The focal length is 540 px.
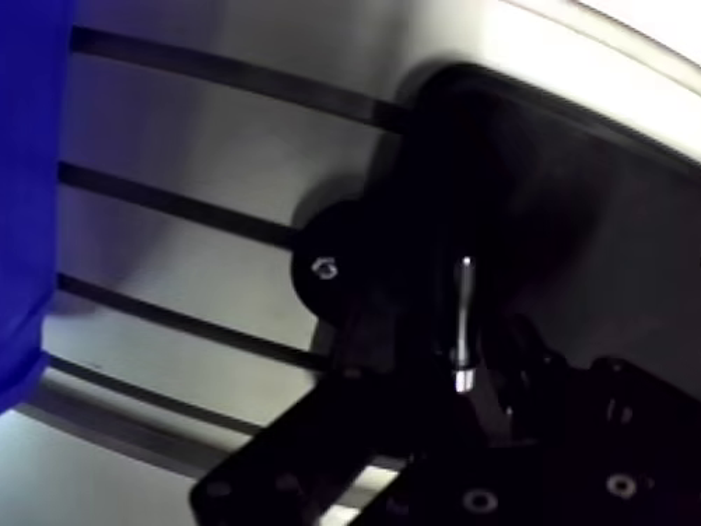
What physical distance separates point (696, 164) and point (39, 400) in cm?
30.1

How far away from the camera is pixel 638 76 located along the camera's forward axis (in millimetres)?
141

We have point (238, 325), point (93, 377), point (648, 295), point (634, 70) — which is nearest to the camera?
point (634, 70)

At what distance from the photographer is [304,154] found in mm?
166

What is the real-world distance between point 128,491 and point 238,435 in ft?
0.26

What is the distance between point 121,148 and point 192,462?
150mm

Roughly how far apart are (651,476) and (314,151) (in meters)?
0.13

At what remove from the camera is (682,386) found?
19.5cm

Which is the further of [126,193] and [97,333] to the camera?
[97,333]

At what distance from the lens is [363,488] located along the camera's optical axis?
0.25m

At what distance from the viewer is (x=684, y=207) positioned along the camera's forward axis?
0.514ft

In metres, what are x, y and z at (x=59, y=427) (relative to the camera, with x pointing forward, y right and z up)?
(0.229, -0.145, -0.081)

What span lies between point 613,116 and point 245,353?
0.16 meters

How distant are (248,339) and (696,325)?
0.589 ft

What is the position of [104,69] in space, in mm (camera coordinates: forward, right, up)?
(156, -81, 64)

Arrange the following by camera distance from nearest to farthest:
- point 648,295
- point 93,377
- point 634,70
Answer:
point 634,70
point 648,295
point 93,377

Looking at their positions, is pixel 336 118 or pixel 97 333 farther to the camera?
pixel 97 333

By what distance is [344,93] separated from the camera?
158 millimetres

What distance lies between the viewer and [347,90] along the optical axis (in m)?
0.15

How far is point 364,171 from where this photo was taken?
16.7 centimetres

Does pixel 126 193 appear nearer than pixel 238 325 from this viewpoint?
Yes

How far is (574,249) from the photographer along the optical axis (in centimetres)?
16.8

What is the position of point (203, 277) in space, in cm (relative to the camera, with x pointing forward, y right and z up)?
(19.2, -5.4, -0.5)
